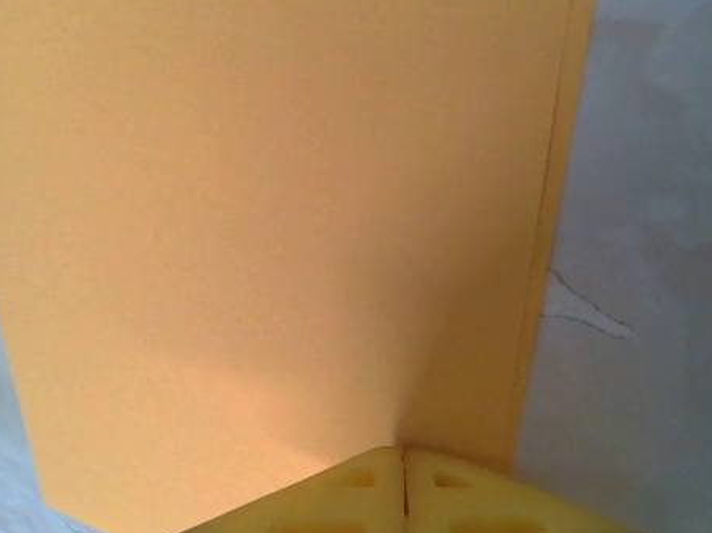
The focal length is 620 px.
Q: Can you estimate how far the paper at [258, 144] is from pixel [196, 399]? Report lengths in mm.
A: My estimate is 50 mm.
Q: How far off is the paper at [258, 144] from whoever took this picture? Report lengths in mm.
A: It's about 80 mm away.
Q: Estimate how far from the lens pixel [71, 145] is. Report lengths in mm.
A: Roughly 96 mm from the viewpoint.
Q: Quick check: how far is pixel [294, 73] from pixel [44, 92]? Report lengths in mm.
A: Somewhere around 44 mm.
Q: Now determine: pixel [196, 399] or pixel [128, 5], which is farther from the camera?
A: Pixel [196, 399] is deeper.
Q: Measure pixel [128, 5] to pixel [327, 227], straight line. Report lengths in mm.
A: approx 38 mm
